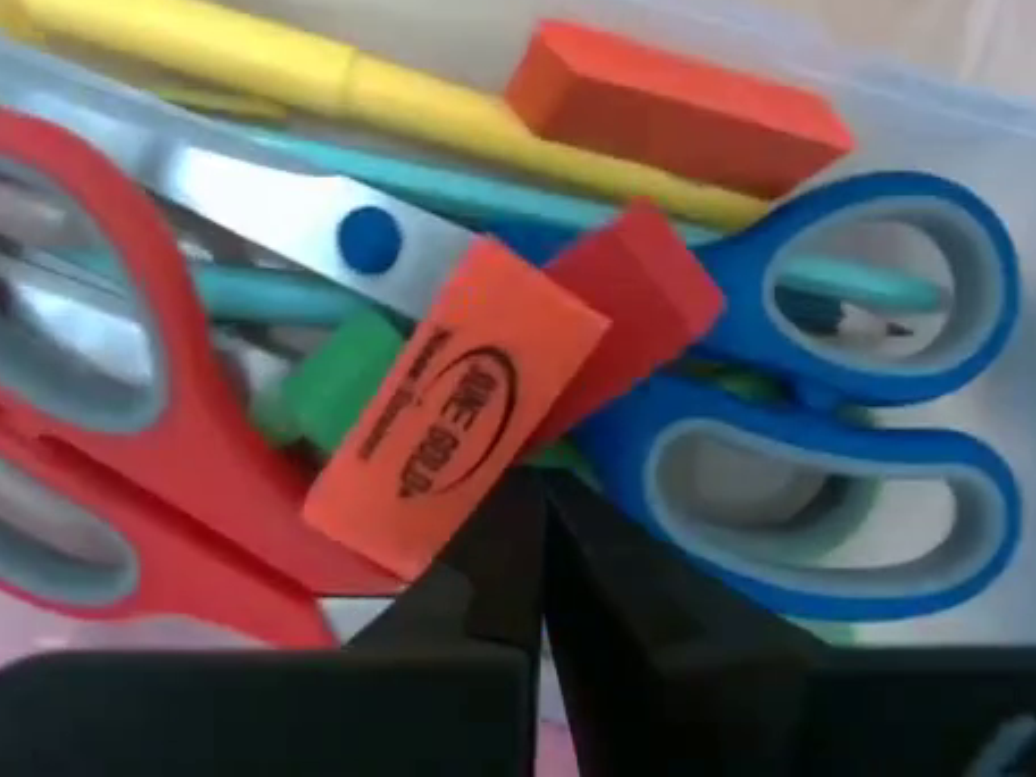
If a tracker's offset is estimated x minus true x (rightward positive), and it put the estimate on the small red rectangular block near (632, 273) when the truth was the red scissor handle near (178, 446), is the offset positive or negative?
positive
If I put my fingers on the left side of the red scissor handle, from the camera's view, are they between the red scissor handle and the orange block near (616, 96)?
no
